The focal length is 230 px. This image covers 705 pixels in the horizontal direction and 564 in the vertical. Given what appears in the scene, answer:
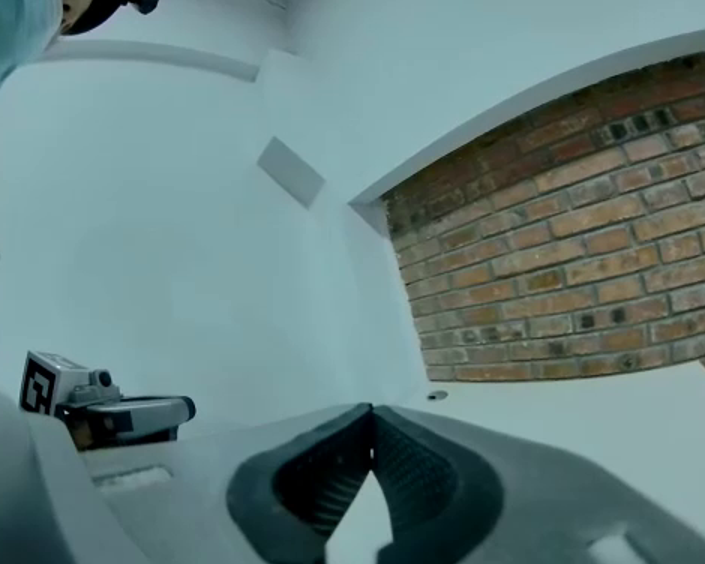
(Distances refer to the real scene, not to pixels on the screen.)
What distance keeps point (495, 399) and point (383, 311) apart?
418 millimetres

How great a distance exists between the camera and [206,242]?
1.865ft

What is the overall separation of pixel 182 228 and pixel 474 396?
3.048ft

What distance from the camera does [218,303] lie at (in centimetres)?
54.8

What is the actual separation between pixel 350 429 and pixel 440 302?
0.666 metres

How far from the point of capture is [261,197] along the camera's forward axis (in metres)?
0.707

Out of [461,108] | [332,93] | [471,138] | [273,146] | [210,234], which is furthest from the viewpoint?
[332,93]

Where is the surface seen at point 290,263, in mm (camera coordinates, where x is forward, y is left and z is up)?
(709, 197, 60)

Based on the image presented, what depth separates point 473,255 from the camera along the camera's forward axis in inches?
23.72

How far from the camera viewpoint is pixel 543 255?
0.462 metres

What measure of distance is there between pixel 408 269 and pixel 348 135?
1.642 ft

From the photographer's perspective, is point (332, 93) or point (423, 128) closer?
point (423, 128)

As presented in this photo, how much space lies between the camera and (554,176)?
0.417m

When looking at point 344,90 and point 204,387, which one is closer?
point 204,387

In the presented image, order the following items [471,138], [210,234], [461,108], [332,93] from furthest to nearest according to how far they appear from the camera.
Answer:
[332,93] > [210,234] > [471,138] > [461,108]

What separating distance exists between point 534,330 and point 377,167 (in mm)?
638

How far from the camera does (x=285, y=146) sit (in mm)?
646

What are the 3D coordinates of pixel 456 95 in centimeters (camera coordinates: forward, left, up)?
(43.0, -24.2, 45.5)

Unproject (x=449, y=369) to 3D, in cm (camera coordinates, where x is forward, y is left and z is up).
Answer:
(68.2, -32.1, -29.2)

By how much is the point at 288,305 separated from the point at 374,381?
349 mm

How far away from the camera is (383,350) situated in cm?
67.1

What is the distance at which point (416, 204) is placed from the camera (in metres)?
0.721

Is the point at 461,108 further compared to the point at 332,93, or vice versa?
the point at 332,93
